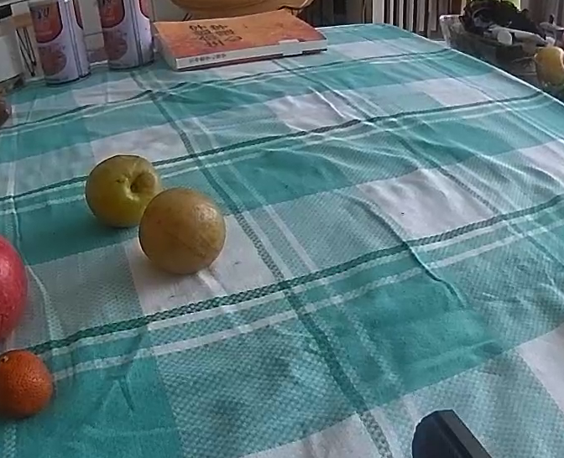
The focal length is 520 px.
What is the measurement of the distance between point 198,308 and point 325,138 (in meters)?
0.22

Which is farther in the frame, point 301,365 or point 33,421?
point 301,365

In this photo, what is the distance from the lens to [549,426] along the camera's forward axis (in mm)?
205

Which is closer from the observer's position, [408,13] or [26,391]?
[26,391]

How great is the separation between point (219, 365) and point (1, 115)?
0.40 m

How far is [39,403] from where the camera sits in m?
0.20

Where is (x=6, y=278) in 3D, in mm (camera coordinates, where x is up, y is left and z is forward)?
(-23, 136, 230)

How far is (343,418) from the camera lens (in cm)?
21.3

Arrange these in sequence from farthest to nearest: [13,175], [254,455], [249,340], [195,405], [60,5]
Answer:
[60,5] → [13,175] → [249,340] → [195,405] → [254,455]

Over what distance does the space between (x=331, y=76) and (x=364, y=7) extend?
210.4 centimetres

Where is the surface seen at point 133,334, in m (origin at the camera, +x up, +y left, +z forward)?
(-0.054, 0.075, 0.252)

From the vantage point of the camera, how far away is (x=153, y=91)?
0.55 meters

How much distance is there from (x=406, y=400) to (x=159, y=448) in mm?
111

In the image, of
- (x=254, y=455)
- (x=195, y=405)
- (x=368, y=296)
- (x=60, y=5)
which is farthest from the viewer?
(x=60, y=5)

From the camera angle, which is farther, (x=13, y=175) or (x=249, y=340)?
(x=13, y=175)

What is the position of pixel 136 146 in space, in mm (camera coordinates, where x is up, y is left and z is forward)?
(74, 126, 436)

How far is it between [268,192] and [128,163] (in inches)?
4.04

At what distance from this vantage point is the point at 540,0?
9.246 ft

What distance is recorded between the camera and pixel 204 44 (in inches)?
24.70

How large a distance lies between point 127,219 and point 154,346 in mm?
105

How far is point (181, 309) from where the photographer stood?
26.8 cm

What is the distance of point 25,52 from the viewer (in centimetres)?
59.8

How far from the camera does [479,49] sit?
0.85 m
